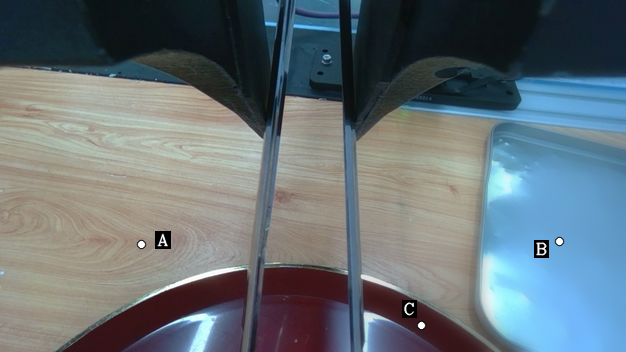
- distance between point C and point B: 0.124 meters.
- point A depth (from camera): 0.215 meters.
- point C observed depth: 0.172 meters.
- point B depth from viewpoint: 0.216 meters.
